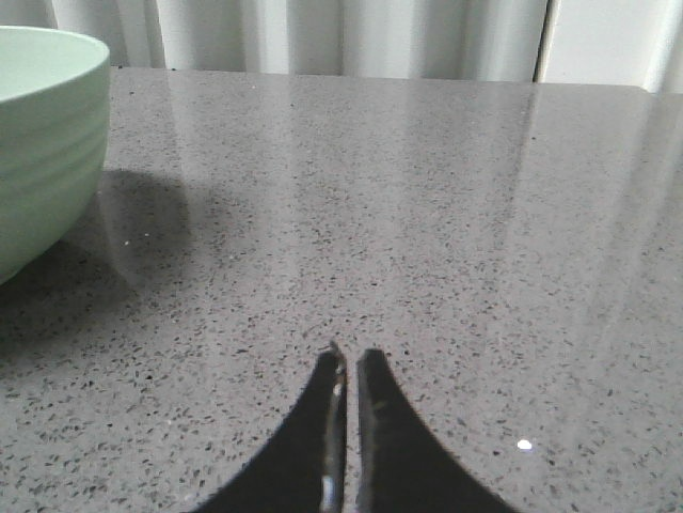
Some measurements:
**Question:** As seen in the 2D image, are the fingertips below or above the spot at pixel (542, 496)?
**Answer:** Above

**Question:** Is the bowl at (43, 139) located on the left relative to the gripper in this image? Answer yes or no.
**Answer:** Yes

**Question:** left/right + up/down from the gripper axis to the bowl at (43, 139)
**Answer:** Left: 0.108m, then up: 0.040m

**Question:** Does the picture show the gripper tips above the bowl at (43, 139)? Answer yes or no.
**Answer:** No

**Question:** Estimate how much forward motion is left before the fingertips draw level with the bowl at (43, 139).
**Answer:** 0.094m

